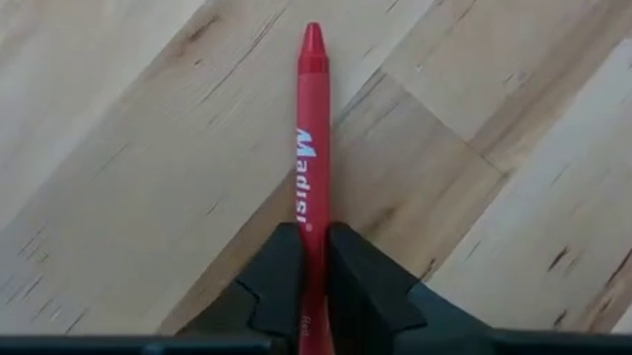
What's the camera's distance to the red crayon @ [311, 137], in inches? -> The depth is 3.6 in.
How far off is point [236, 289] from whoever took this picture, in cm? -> 7.2 cm, roughly.
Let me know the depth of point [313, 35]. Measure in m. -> Point [313, 35] sits about 0.092 m away.
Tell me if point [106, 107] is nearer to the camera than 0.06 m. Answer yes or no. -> no
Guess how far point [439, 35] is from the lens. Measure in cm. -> I'd estimate 9.7 cm.
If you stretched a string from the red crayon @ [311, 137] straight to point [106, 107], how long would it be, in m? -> Approximately 0.043 m.
